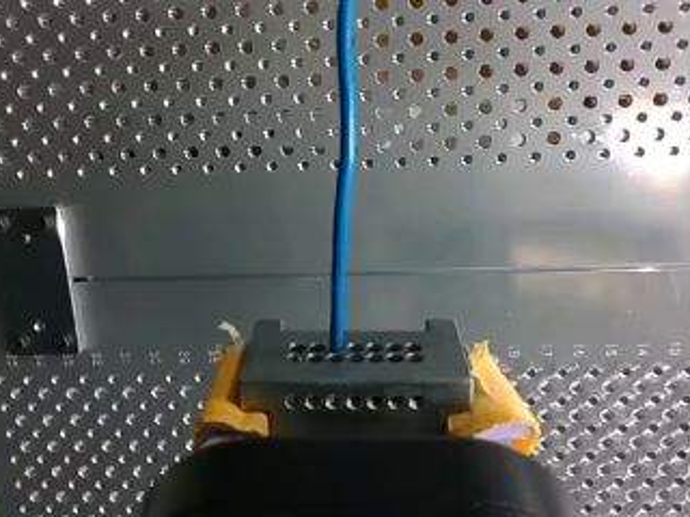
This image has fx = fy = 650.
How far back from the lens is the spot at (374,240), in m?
0.411 metres
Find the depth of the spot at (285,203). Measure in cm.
40.9 centimetres
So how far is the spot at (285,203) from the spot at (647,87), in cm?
22.4 centimetres
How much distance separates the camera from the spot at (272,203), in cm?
41.0 centimetres
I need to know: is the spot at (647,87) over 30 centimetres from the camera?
Yes
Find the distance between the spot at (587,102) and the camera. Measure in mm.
389 millimetres
